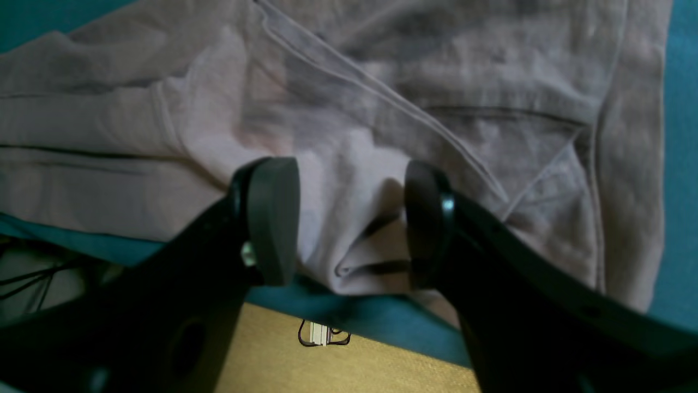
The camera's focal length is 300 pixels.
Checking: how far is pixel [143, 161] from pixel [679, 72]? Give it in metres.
0.289
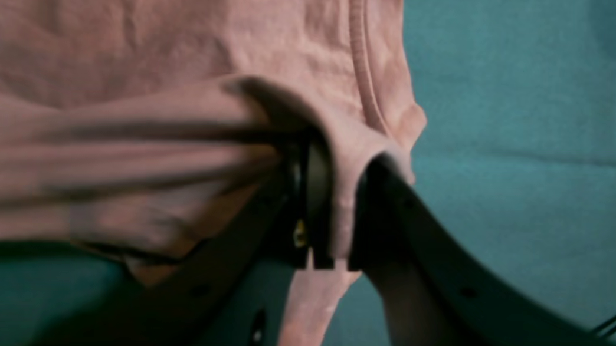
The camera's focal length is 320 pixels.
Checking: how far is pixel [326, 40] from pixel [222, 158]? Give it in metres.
0.082
